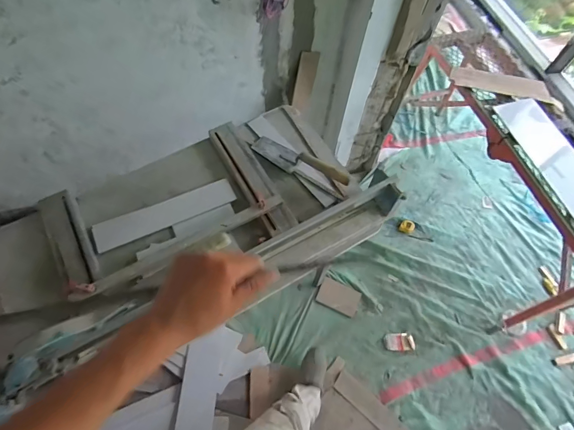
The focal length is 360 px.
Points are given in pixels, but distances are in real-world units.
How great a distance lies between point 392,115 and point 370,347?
3.338ft

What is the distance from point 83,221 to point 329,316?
105.8 cm

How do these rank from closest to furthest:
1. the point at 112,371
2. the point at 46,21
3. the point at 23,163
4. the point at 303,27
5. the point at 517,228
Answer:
the point at 112,371
the point at 46,21
the point at 303,27
the point at 23,163
the point at 517,228

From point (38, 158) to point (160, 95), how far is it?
0.562 m

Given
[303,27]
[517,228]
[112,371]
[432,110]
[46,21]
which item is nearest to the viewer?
[112,371]

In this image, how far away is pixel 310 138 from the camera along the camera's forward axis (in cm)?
121.3

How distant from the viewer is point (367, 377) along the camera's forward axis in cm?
148.1

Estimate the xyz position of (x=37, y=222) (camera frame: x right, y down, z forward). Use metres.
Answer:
(-0.694, 0.022, 0.994)

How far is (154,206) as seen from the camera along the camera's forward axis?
3.359ft

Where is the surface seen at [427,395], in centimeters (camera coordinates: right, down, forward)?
(57.1, 73.6, 145.9)

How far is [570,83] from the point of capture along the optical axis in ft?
7.367

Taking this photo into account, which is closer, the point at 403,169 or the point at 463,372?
the point at 463,372

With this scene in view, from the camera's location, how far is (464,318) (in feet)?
5.252

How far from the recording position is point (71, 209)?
0.998 metres

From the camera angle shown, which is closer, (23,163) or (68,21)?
(68,21)

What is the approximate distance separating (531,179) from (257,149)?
98.5cm

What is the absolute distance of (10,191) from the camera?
4.991ft

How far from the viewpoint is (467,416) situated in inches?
56.48

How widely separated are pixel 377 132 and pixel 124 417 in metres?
1.594

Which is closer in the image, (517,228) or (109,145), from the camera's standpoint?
(109,145)

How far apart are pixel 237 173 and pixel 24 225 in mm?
603

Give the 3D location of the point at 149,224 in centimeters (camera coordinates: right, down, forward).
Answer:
(-39.4, 2.8, 102.4)

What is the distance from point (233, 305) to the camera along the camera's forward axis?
1.373ft
